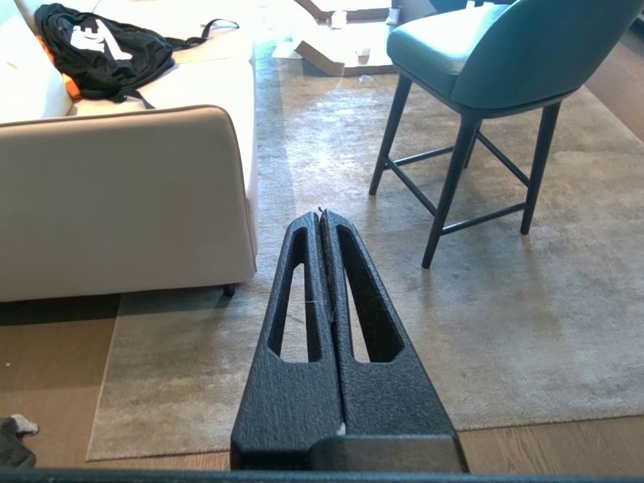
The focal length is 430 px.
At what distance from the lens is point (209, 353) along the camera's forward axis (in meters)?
1.165

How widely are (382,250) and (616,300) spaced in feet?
2.240

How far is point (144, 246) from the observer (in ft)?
3.299

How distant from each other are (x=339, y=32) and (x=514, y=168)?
142.9 centimetres

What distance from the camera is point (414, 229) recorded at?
148.6cm

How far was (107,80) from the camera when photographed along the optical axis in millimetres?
1240

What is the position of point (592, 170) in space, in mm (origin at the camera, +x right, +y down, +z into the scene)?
(1009, -265, 1706)

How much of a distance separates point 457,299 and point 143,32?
132.7 centimetres

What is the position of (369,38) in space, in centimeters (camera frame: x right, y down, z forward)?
(24.8, -107.7, 232.7)

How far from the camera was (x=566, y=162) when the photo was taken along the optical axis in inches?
68.21

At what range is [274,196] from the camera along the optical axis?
158.1 cm

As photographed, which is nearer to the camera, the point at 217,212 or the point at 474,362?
the point at 217,212

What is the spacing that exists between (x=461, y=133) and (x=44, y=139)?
936 millimetres

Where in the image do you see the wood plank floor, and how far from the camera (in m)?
(35, 376), 1.115 m

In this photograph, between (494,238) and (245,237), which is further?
(494,238)

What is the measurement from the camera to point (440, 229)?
50.66 inches

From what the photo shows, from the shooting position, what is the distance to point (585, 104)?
1.993 m

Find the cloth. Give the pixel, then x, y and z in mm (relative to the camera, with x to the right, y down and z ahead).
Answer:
(7, 439), at (-743, 469, 950)

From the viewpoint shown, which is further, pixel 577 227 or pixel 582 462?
pixel 577 227
